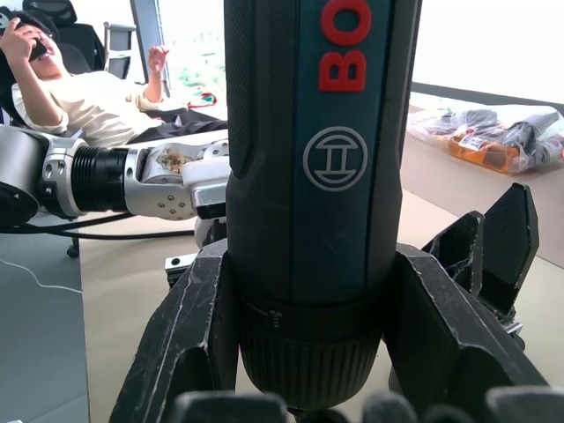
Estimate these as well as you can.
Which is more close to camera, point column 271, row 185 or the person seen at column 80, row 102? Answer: point column 271, row 185
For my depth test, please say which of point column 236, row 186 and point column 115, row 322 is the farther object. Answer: point column 115, row 322
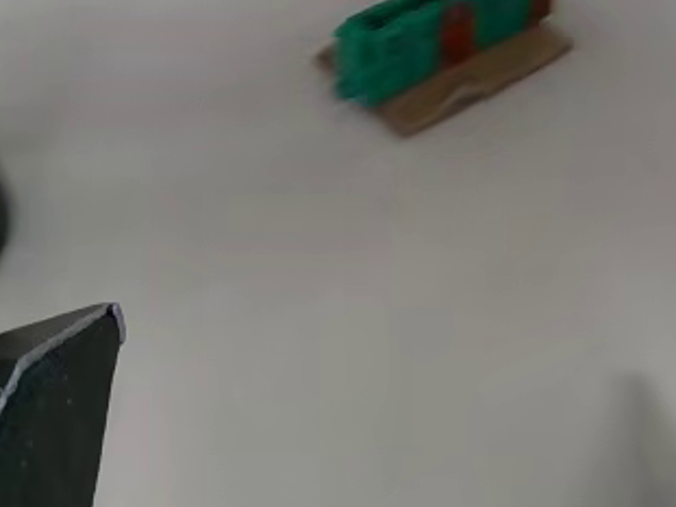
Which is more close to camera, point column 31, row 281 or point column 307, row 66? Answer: point column 31, row 281
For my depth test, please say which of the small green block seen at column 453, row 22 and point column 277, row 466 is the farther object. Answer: small green block seen at column 453, row 22
